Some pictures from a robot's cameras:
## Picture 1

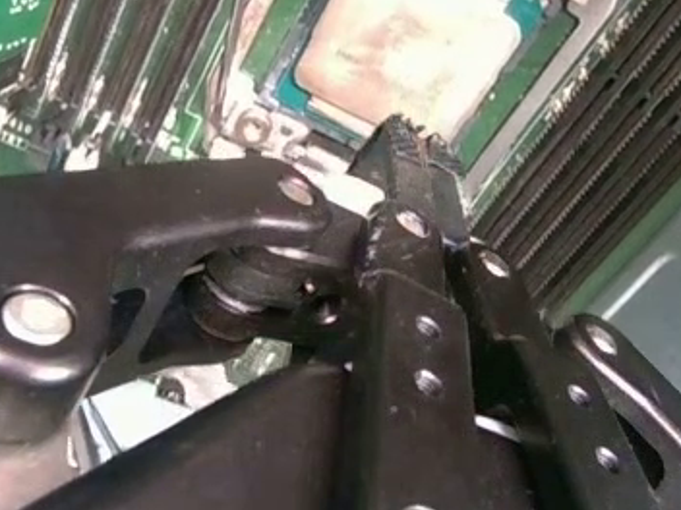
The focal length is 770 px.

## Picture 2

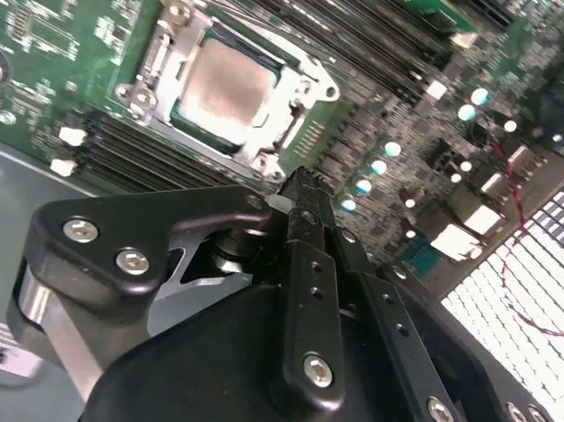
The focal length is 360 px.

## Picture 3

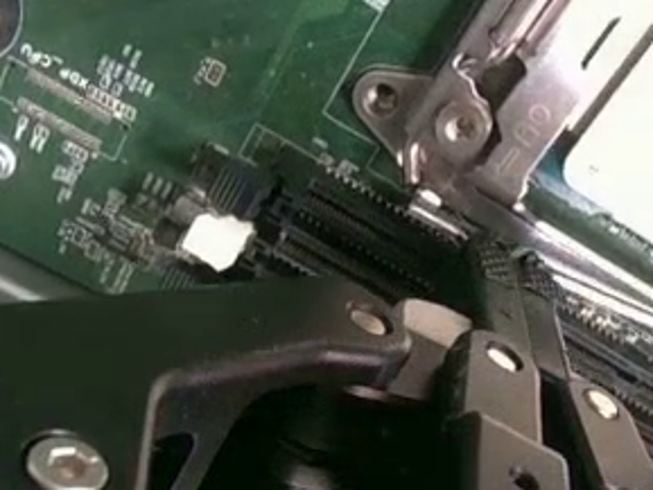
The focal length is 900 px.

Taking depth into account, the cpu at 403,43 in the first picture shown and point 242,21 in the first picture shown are 39 millimetres apart.
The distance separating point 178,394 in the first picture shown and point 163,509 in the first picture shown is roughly 199 millimetres.
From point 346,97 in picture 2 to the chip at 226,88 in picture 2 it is 63 millimetres.
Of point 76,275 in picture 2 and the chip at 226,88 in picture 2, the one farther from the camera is the chip at 226,88 in picture 2.
